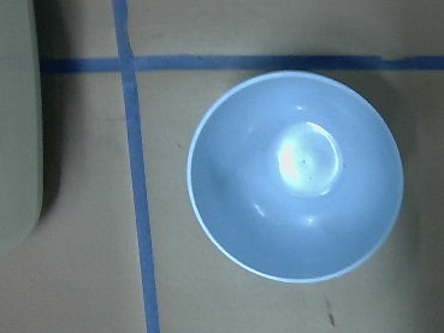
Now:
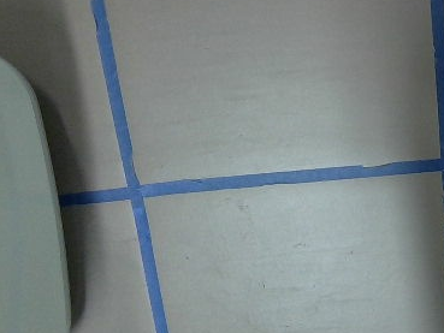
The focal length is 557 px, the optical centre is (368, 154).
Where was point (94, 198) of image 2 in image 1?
[80, 67]
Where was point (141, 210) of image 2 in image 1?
[131, 86]
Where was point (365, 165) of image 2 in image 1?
[385, 57]
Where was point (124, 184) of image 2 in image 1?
[115, 54]
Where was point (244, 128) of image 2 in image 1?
[256, 1]
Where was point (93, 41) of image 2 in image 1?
out of view
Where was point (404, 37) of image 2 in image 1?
out of view
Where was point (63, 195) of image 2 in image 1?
[44, 60]
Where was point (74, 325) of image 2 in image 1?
[43, 212]
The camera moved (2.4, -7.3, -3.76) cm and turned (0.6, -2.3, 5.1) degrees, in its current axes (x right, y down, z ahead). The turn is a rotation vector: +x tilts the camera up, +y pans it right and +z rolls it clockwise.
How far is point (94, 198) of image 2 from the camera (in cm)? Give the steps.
In image 1: (80, 67)
Lens distortion: small
With the camera's turn undone = (80, 67) rotated by (-0.6, 2.3, -5.1) degrees = (102, 99)
Disparity in y = 99 - 198 = -99 px
Pixels from centre = 99 - 154 = -55 px
Depth = (focal length * move down - pixels from centre * move ahead) / disparity = (557 * (-7.3) - (-55) * (-3.76)) / (-99) = (-4066.1 - 206.8) / (-99) = -4272.9 / (-99) = 43.2 cm
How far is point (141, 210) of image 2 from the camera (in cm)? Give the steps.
In image 1: (131, 86)
Lens distortion: small
With the camera's turn undone = (131, 86) rotated by (-0.6, 2.3, -5.1) degrees = (152, 113)
Disparity in y = 113 - 210 = -97 px
Pixels from centre = 113 - 154 = -41 px
Depth = (focal length * move down - pixels from centre * move ahead) / disparity = (557 * (-7.3) - (-41) * (-3.76)) / (-97) = (-4066.1 - 154.16) / (-97) = -4220.26 / (-97) = 43.5 cm
